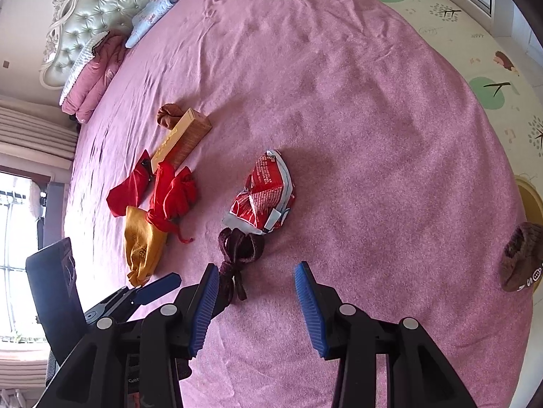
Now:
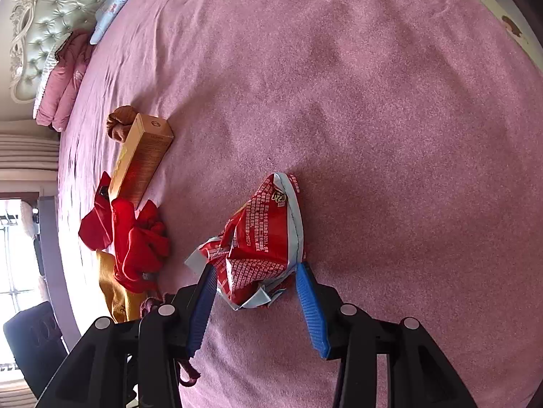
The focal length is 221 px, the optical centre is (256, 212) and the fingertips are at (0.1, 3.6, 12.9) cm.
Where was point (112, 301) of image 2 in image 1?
[132, 247]
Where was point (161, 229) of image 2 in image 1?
[193, 182]
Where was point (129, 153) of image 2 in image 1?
[179, 132]
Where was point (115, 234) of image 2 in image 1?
[158, 184]
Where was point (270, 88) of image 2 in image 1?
[276, 103]
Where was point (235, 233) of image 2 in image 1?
[252, 179]
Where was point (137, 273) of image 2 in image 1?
[169, 212]
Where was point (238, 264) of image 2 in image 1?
[257, 195]
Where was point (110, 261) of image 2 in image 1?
[141, 212]
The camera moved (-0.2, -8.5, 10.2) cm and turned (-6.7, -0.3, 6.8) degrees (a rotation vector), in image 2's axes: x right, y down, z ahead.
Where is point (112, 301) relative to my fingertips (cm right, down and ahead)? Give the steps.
In image 1: (132, 247)
Lens distortion: too large to triangulate
Estimated depth ≈ 25.6 cm
Right of the camera ≈ -21.1 cm
Down from the camera ≈ 13.0 cm
Offset = (right, down, depth) - fingertips = (-21.1, 13.0, 25.6) - (0.1, 3.6, 12.9) = (-21.2, 9.4, 12.7) cm
If I closed now, would that point be between the fingertips? no
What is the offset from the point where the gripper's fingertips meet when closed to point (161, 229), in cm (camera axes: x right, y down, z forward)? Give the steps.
In image 1: (193, 182)
Lens distortion: small
With the camera's turn undone = (193, 182) rotated by (6.7, 0.3, -6.8) degrees = (188, 163)
Shift in y = 163 - 229 = -66 px
Pixels from centre = 163 - 212 = -49 px
Depth = (focal length · move down - pixels from centre · move ahead) / shift = (221 · (-8.5) - (-49) · 10.2) / (-66) = (-1878.5 - (-499.8)) / (-66) = -1378.7 / (-66) = 20.9 cm
Right of the camera ≈ -9.6 cm
Down from the camera ≈ 1.7 cm
Offset = (right, down, depth) - fingertips = (-9.6, 1.7, 20.9) - (0.1, 3.6, 12.9) = (-9.7, -1.9, 8.0) cm
If I closed now, would that point be between the fingertips? no
